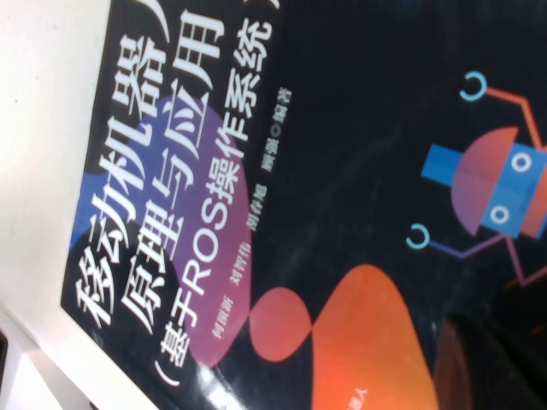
Q1. is the camera less than 20 centimetres away from point (330, 213)
A1. yes

Q2. Please tell me the depth of point (248, 349) as seen from the camera.
A2. I'd say 17.0 centimetres.

Q3. the depth at point (297, 381)?
A3. Approximately 15.7 centimetres.

Q4. What's the distance to point (400, 325) from the camera position?
A4. About 13.3 centimetres from the camera.

